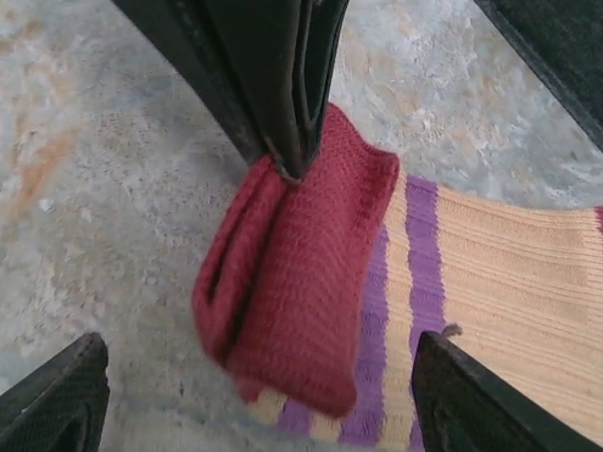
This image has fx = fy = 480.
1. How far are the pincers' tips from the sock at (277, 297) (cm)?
Approx. 1.3 cm.
